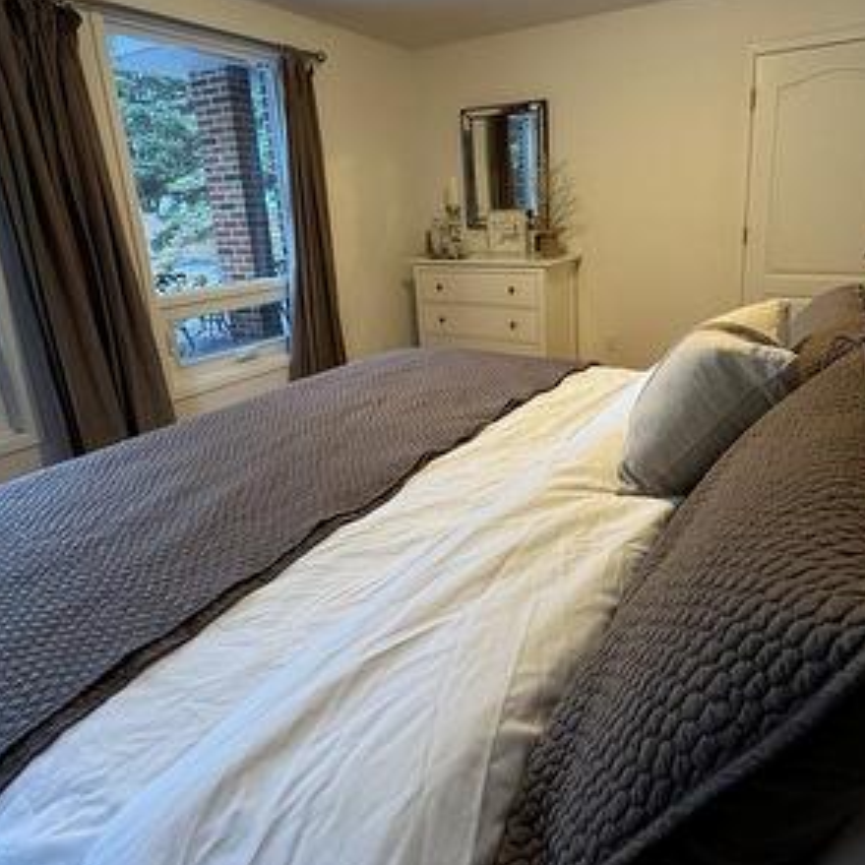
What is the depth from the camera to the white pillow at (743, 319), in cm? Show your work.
Opposite edges: (697, 324), (787, 339)
True size parallel to the image plane ≈ 21.6 cm
Apparent size = √((787 − 697)² + (339 − 324)²) = 91 px
Focal length ≈ 590 px
Depth = focal length × true size / apparent size = 590 × 21.6 / 91 = 140.0 cm
